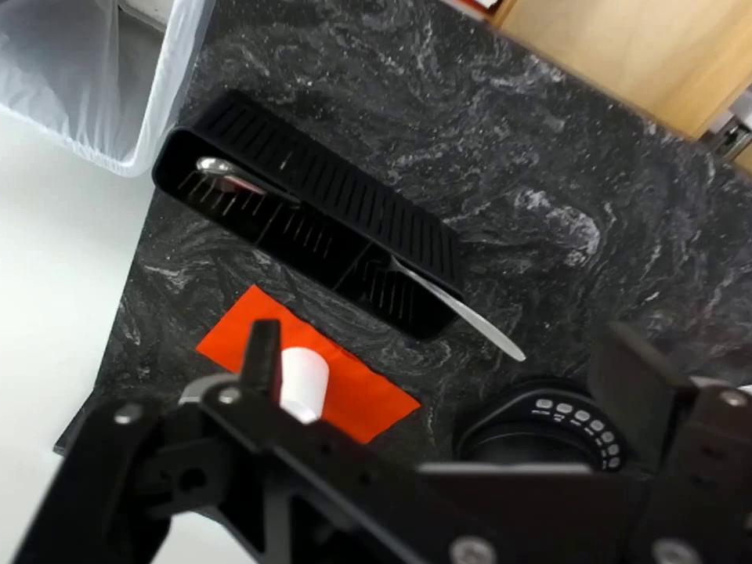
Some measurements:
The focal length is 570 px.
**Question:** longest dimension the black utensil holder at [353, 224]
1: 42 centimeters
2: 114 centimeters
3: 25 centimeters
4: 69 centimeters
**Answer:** 3

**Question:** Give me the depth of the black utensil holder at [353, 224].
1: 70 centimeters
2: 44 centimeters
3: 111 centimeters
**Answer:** 2

